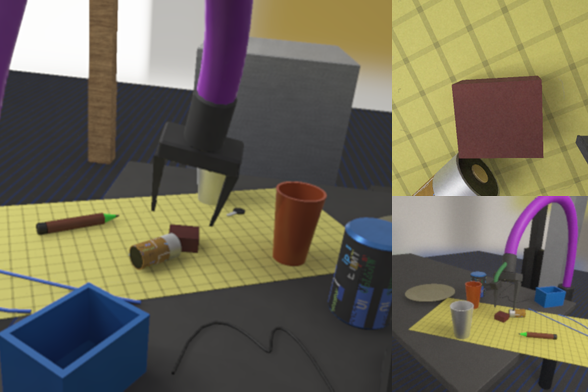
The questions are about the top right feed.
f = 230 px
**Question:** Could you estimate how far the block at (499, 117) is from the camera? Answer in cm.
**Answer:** 11.1 centimetres

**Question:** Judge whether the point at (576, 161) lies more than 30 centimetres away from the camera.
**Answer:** no

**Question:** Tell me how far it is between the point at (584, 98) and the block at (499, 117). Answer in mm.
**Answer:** 50 millimetres

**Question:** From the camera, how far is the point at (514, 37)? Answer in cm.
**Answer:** 12.5 centimetres

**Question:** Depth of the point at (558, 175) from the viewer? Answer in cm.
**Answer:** 13.6 centimetres

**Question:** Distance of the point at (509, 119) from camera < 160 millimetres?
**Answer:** yes

